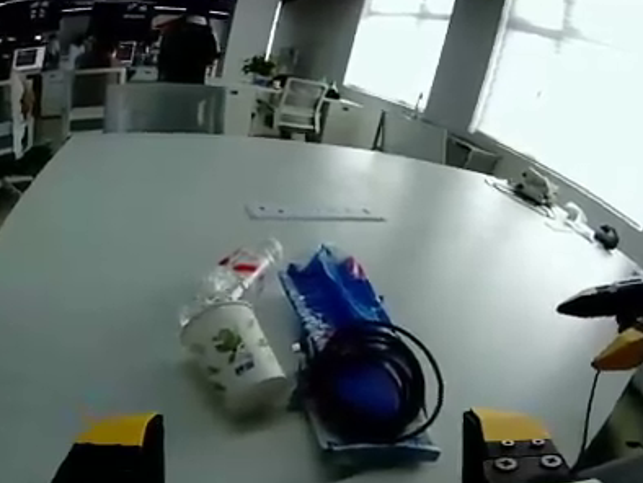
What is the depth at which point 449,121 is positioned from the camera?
2.985 metres

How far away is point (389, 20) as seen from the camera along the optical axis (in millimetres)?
3700

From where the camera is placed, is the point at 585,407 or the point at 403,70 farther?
the point at 403,70

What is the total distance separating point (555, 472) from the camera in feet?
0.204

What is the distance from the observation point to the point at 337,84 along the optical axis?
463.7 centimetres

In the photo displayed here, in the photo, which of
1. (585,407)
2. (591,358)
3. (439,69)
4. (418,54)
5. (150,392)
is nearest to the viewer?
(150,392)

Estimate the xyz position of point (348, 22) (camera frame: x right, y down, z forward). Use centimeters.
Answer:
(41.1, -325.9, 435.9)

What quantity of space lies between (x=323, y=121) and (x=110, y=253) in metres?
3.358

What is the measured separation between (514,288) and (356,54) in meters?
4.599

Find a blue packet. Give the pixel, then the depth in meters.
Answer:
(330,296), 0.367 meters

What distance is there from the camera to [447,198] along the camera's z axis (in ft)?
3.339

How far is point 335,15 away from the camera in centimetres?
461.8

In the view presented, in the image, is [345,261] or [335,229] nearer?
[345,261]

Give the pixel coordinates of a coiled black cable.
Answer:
(372, 376)

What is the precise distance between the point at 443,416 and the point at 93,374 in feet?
1.107

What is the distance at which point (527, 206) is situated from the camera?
1.341 metres

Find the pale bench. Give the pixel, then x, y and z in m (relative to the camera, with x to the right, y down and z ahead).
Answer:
(110, 252), at (-0.283, 0.010, 0.401)

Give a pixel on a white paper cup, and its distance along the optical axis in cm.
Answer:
(235, 354), 25.0 cm

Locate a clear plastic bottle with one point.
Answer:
(234, 274)

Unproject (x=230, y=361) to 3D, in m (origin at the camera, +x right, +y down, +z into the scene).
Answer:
(-0.069, 0.091, 0.246)

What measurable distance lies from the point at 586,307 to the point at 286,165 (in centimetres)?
76.8

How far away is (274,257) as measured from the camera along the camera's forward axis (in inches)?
16.68
